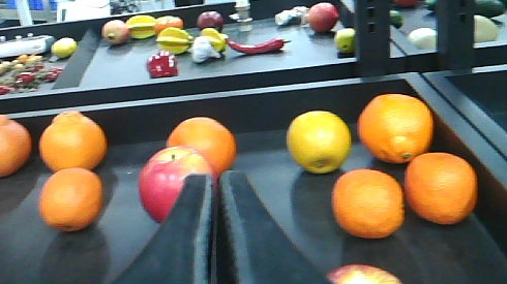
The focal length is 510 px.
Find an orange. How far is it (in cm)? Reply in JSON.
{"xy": [440, 181], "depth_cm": 54.2}
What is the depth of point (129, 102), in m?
0.869
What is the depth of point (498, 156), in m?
0.560
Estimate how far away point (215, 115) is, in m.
0.851
